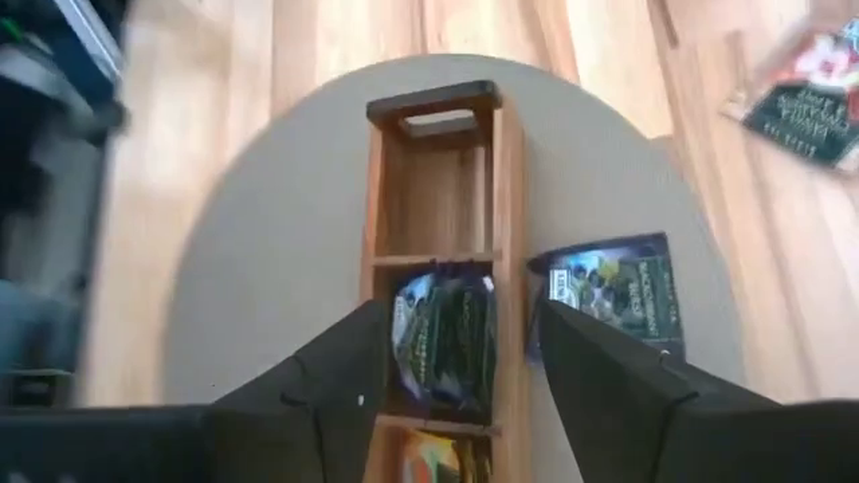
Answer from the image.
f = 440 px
Distance from the end of the fingers to the dark blue packet seen at x=611, y=302, please. Measure in m.
0.139
How far are the gripper fingertips from the dark tea packet seen at x=443, y=341? Measure in m.
0.092
